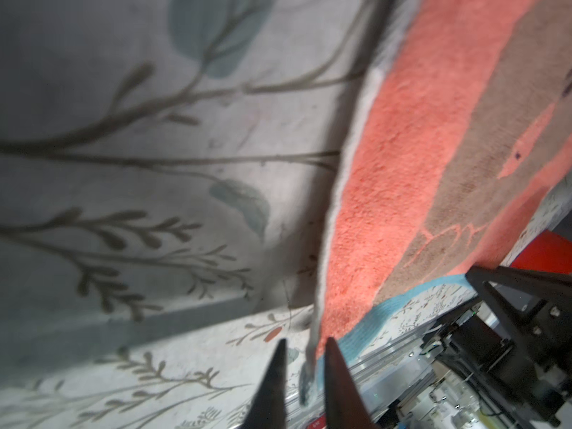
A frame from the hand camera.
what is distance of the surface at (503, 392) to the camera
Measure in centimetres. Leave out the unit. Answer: 32.8
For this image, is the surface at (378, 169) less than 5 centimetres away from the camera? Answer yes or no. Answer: No.
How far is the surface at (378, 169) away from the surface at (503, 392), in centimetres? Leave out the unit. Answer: 46.2
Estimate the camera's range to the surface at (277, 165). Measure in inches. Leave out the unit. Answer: 2.6
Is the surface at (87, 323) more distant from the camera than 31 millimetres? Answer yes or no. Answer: Yes.
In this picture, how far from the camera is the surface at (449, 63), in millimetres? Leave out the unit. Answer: 64
